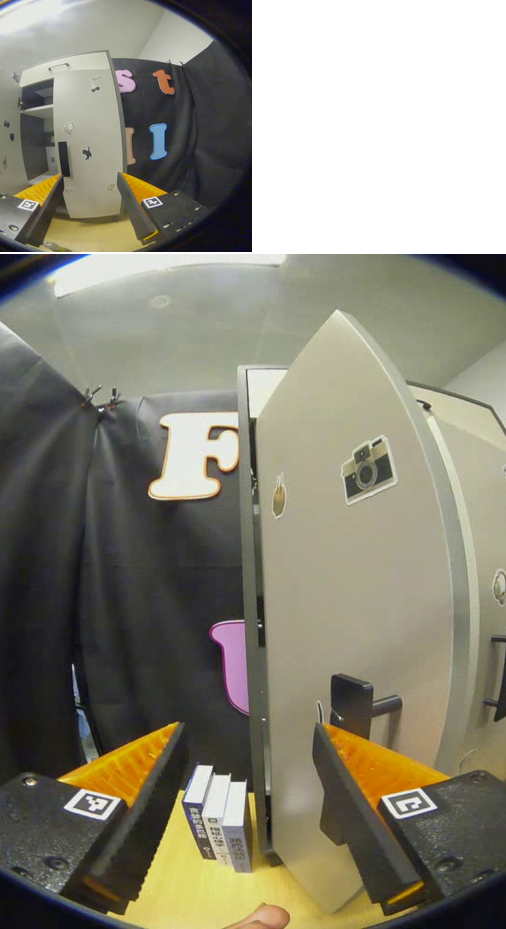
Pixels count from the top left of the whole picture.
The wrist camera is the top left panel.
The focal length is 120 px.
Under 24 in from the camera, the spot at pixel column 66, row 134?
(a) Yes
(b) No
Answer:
(a)
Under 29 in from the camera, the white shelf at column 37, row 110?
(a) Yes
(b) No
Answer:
(a)
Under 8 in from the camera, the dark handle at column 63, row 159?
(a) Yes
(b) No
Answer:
(b)
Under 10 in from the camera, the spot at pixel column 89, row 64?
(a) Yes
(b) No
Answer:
(b)
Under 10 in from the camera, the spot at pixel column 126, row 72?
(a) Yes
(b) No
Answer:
(b)
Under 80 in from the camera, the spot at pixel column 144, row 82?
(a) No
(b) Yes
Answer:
(b)
